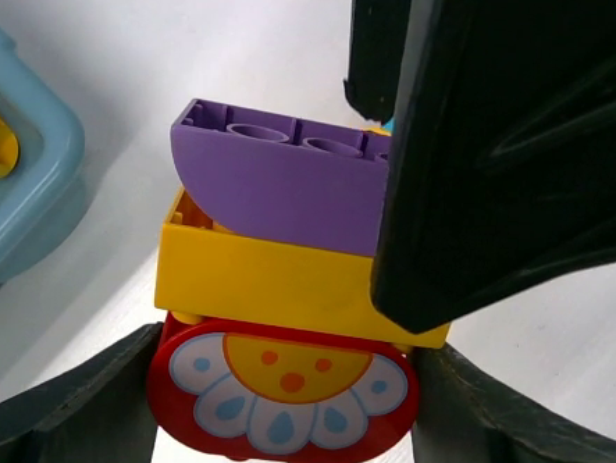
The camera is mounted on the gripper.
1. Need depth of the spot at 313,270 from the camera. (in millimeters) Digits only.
108
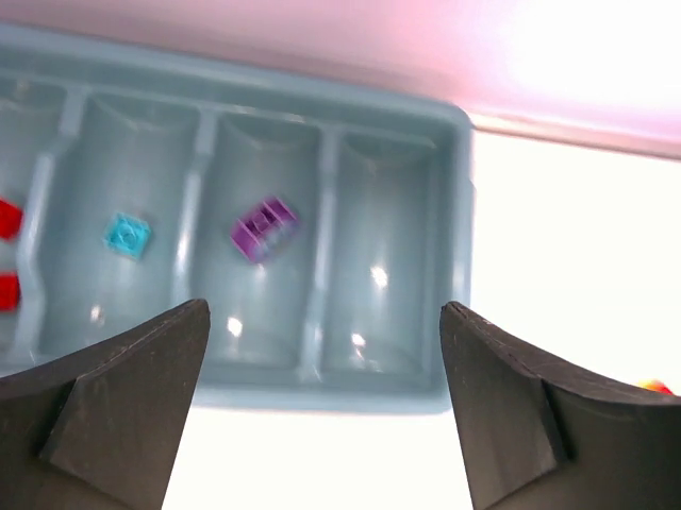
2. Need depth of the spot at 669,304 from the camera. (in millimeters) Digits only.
527
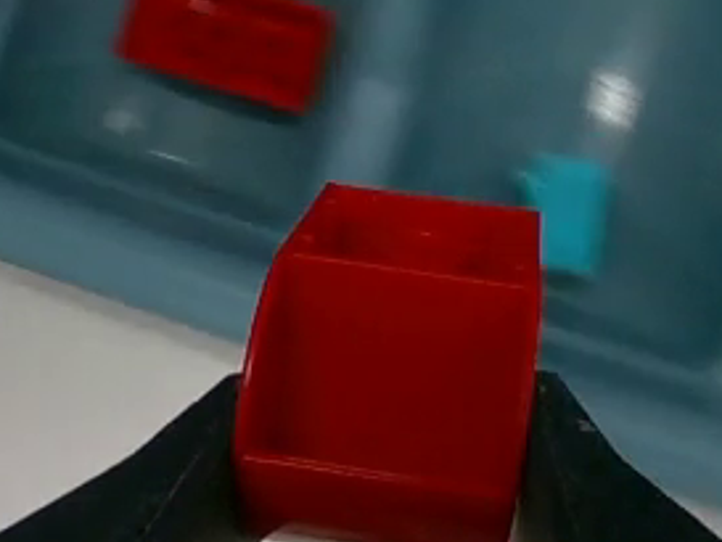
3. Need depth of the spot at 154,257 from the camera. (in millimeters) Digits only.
257
